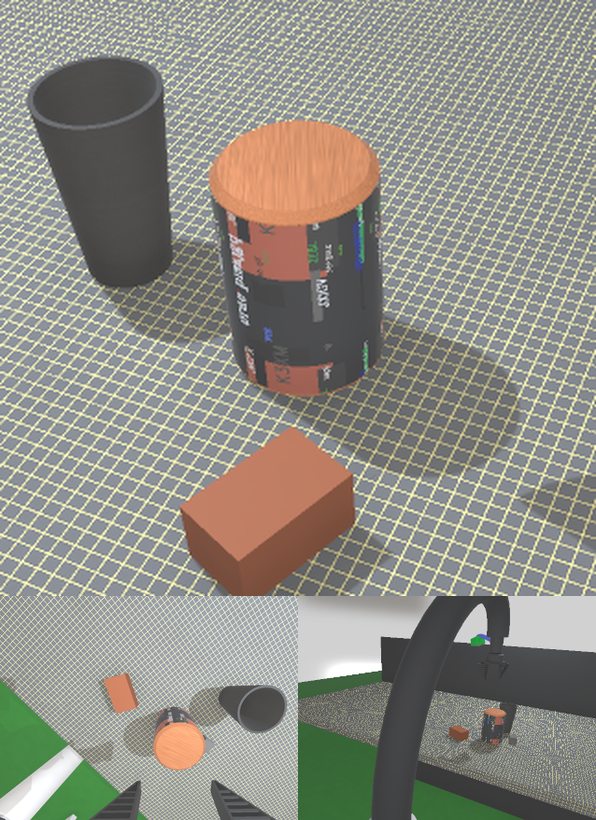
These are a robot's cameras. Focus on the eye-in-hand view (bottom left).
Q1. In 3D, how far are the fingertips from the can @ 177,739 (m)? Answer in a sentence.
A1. The can @ 177,739 is located 0.104 meters from the end effector's fingertips.

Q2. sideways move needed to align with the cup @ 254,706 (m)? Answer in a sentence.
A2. To be in line with the cup @ 254,706, the fingertips should slide 0.145 meters right.

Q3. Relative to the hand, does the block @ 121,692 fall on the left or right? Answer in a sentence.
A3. To center on the block @ 121,692, the arm must translate left.

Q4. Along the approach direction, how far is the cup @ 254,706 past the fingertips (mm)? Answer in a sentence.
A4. The forward distance from the fingertips along the approach axis to the cup @ 254,706 is 165 millimeters.

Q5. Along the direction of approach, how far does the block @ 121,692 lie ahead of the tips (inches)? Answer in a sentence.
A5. The remaining forward travel before the fingers are even with the block @ 121,692 is 7.1 inches.

